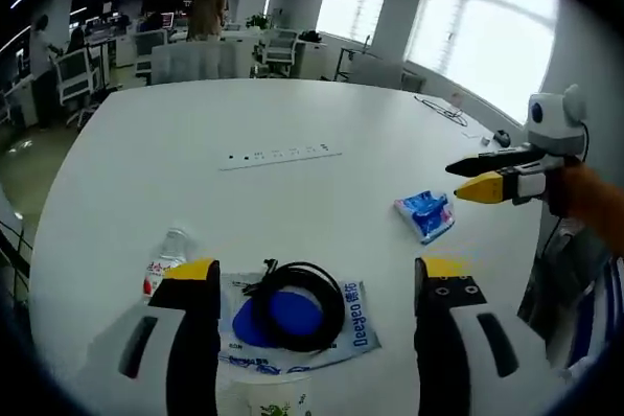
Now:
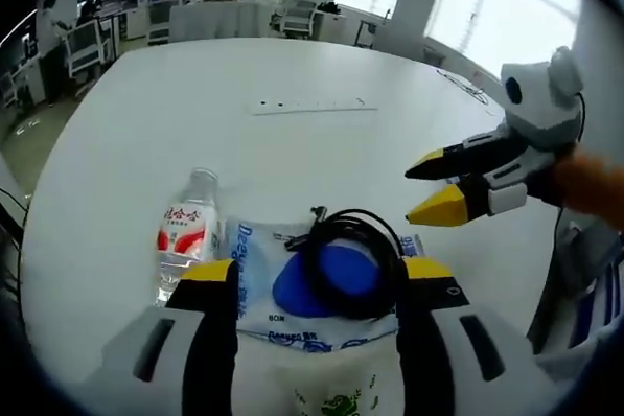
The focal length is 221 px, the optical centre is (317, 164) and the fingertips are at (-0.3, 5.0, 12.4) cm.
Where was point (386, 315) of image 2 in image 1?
[327, 348]
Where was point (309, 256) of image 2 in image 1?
[261, 301]
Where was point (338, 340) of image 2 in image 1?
[285, 366]
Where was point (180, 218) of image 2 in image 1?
[158, 271]
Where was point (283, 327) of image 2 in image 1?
[241, 353]
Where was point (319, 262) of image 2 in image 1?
[270, 305]
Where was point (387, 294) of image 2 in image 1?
[328, 333]
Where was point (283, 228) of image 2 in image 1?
[241, 277]
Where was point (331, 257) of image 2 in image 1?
[281, 302]
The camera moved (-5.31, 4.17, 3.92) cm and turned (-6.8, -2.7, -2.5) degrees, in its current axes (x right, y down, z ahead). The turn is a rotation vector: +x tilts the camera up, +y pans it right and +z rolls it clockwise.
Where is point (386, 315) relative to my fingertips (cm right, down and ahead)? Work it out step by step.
Match in image 1: (327, 348)
Lens distortion: too large to triangulate
Depth by eye: about 16.7 cm
Right of the camera: about 6.5 cm
Down from the camera: about 14.3 cm
From the fingertips = (right, down, depth) - fingertips = (6.5, 14.3, 16.7) - (-0.3, 5.0, 12.4) = (6.8, 9.3, 4.3) cm
Between the fingers? no
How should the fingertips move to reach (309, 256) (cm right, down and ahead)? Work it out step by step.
Match in image 1: (261, 301)
Lens distortion: too large to triangulate
Depth by eye: about 18.7 cm
Right of the camera: about -0.7 cm
Down from the camera: about 8.3 cm
From the fingertips = (right, down, depth) - fingertips = (-0.7, 8.3, 18.7) - (-0.3, 5.0, 12.4) = (-0.4, 3.3, 6.3) cm
Between the fingers? no
